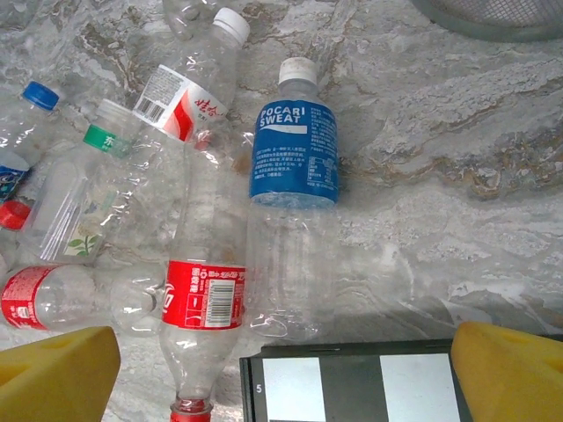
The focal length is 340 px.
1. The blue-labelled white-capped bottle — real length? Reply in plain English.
Approximately 0.218 m.
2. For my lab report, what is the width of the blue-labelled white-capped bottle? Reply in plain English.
About 0.062 m, judging by the image.
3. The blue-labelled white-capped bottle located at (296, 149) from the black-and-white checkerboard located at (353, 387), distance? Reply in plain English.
0.159 m
